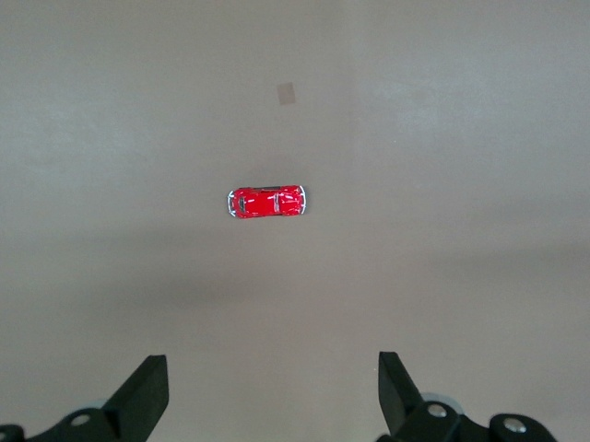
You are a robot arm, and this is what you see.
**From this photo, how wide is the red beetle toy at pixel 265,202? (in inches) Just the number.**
1.6

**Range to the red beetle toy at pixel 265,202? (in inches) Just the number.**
20.7

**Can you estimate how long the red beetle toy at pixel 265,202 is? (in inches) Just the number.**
4.7

